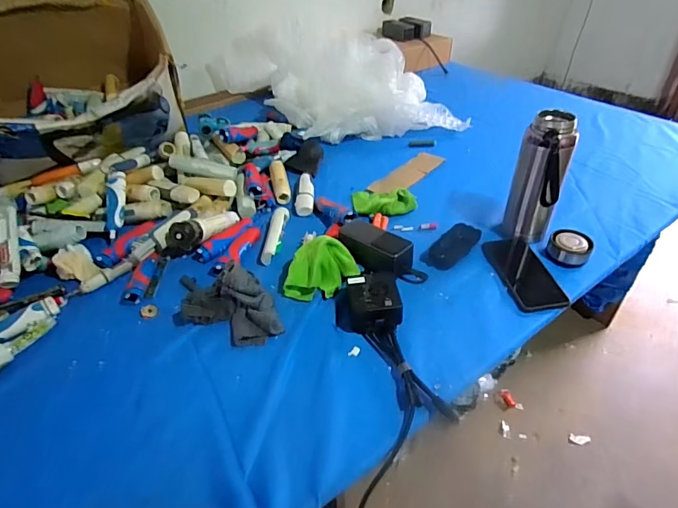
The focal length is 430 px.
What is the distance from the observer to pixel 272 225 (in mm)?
790

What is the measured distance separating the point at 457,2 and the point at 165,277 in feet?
5.34

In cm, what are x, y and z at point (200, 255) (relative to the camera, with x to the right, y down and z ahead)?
(-24.2, 0.3, 75.2)

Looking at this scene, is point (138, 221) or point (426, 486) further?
point (426, 486)

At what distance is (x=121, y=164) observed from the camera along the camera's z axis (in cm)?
87.8

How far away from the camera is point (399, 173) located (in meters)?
0.96

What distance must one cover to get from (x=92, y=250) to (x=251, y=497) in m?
0.53

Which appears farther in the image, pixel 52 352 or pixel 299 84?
pixel 299 84

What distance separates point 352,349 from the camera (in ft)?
1.97

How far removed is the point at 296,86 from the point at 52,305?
30.72 inches

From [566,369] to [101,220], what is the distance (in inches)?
50.16

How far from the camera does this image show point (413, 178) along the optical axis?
94.6 centimetres

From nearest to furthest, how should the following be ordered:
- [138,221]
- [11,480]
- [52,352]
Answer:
[11,480] < [52,352] < [138,221]

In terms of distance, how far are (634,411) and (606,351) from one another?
188mm

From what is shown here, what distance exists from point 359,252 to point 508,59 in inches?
73.36

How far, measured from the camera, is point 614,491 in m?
1.02

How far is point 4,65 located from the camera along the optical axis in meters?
1.01

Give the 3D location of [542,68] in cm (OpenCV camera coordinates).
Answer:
(100.2, -91.4, 212.1)

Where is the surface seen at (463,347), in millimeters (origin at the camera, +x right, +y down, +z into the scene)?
(172, 129, 595)

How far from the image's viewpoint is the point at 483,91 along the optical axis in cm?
134.2

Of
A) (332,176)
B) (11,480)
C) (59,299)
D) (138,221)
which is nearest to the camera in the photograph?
(11,480)

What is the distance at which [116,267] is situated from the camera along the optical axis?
0.73m

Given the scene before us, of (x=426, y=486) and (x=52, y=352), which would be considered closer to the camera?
(x=52, y=352)
